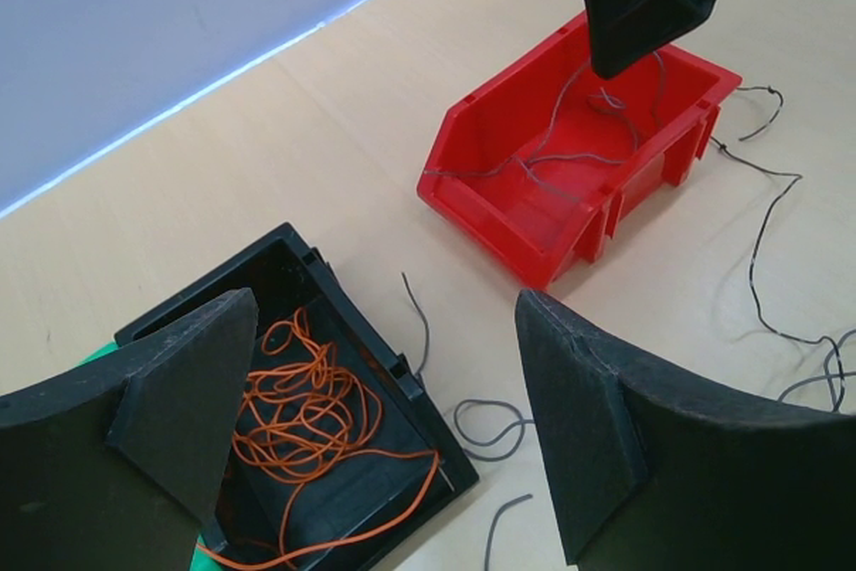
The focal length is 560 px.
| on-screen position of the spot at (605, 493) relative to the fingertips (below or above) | below |
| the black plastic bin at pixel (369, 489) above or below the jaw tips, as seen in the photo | below |
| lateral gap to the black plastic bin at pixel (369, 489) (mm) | 15 to the left |
